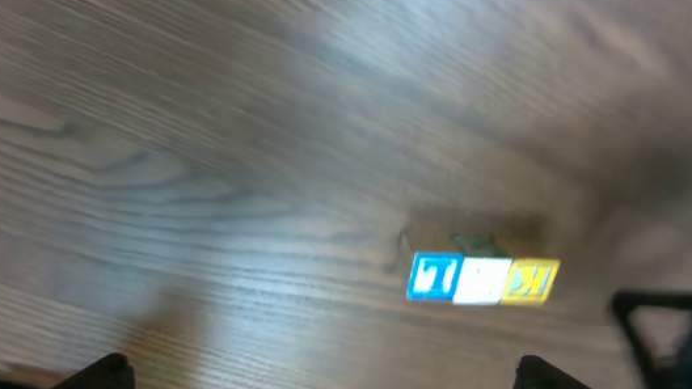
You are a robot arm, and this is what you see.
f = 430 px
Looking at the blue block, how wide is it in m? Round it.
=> 0.03m
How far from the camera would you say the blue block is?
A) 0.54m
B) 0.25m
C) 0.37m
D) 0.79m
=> B
